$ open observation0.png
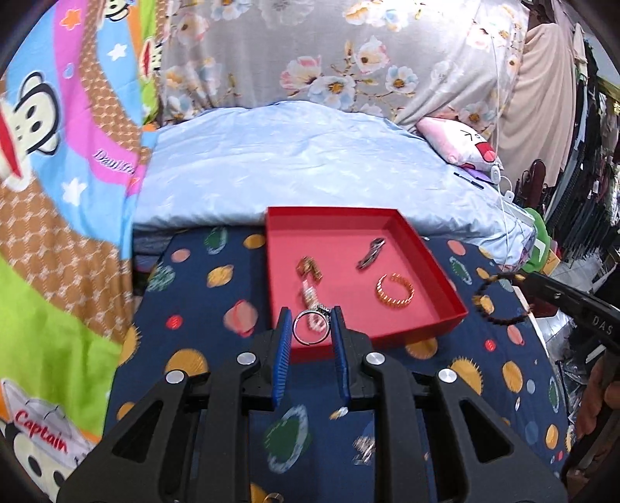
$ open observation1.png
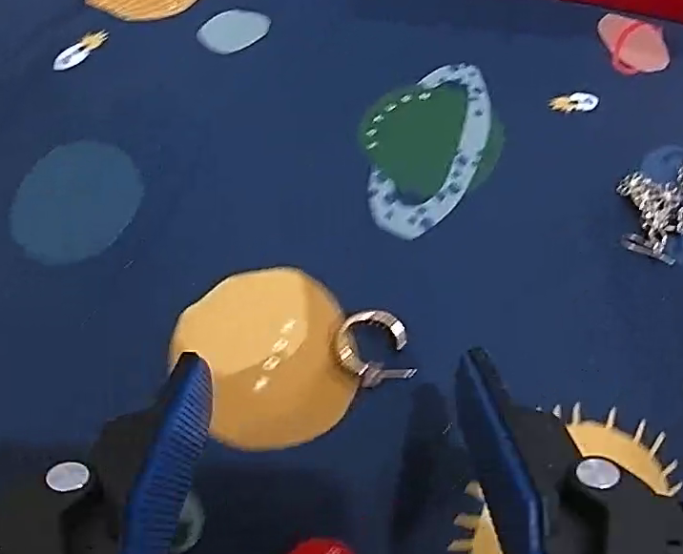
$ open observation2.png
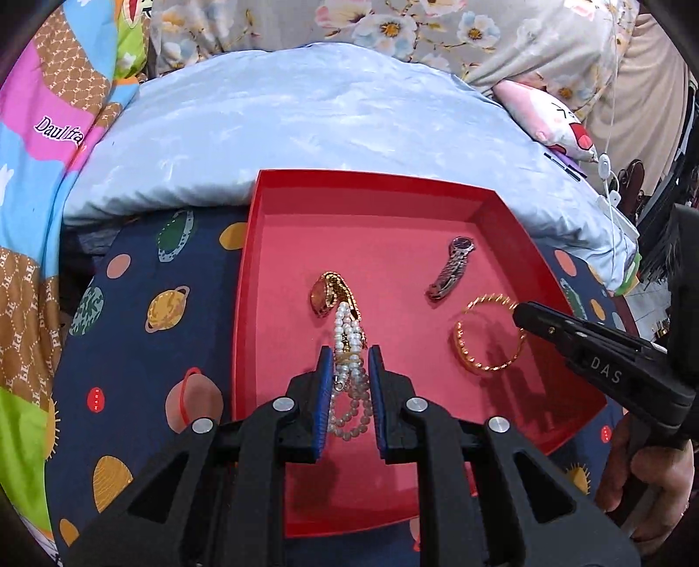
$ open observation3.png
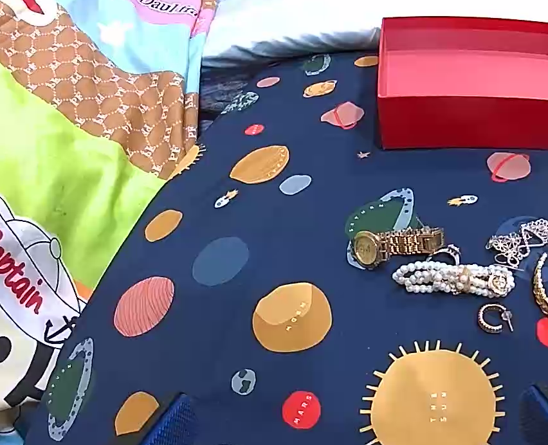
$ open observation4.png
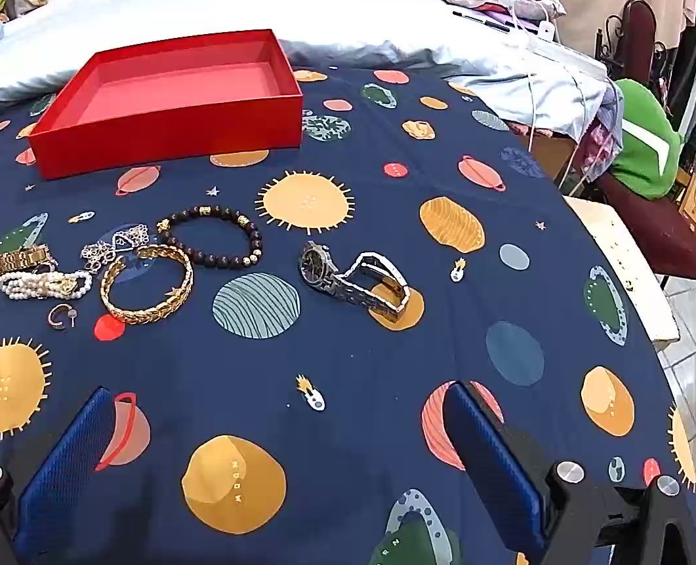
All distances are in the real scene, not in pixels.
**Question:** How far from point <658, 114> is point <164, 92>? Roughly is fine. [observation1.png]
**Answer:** 18 centimeters

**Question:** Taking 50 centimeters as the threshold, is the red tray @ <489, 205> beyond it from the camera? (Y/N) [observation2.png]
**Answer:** N

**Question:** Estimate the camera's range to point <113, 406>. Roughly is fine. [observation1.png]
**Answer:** 13 centimeters

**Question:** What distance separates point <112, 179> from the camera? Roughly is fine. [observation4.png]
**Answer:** 29 centimeters

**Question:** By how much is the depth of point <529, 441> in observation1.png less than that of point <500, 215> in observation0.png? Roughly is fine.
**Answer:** 47 centimeters

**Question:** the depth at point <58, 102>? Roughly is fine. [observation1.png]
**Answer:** 17 centimeters

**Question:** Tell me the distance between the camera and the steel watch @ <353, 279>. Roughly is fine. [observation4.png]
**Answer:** 25 centimeters

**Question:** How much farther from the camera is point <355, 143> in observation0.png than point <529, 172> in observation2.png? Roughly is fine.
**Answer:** 39 centimeters

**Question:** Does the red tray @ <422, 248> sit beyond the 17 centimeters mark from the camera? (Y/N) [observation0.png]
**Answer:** Y

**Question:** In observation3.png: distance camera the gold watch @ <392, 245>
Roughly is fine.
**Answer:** 23 centimeters

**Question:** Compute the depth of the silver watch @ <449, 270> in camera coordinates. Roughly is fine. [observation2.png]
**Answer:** 22 centimeters

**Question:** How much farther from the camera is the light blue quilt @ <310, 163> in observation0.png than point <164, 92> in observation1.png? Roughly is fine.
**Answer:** 38 centimeters

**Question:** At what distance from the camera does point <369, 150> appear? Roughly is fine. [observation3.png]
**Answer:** 32 centimeters

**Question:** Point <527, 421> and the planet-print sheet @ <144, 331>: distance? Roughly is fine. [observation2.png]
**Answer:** 30 centimeters

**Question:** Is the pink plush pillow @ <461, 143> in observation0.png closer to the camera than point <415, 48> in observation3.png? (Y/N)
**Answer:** N

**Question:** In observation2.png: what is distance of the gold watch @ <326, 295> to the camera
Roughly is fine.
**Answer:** 18 centimeters

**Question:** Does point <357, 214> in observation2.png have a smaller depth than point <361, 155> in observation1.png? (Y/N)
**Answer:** N

